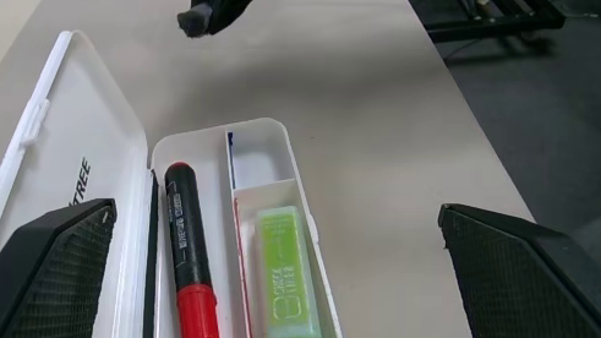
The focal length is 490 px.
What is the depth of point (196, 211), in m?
0.26
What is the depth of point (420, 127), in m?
0.30
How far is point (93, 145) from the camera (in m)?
0.24
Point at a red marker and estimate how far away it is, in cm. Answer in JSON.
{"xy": [196, 301], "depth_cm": 21.6}
